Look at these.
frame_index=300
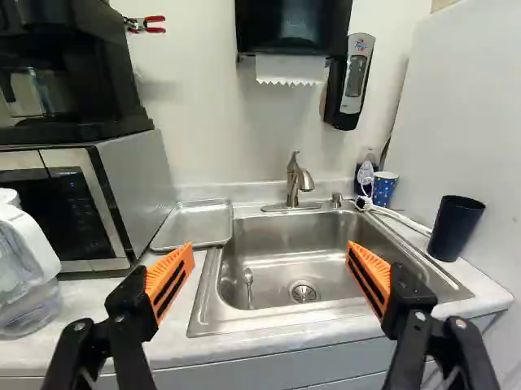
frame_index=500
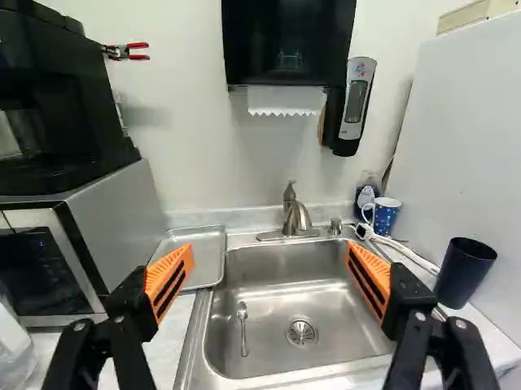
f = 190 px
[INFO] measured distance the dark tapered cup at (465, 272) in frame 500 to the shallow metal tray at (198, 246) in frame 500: 0.766 meters
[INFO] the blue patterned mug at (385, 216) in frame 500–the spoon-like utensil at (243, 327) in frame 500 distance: 0.644 meters
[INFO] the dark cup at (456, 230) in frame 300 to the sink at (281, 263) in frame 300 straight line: 0.562 meters
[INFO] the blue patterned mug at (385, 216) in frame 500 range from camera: 0.724 meters
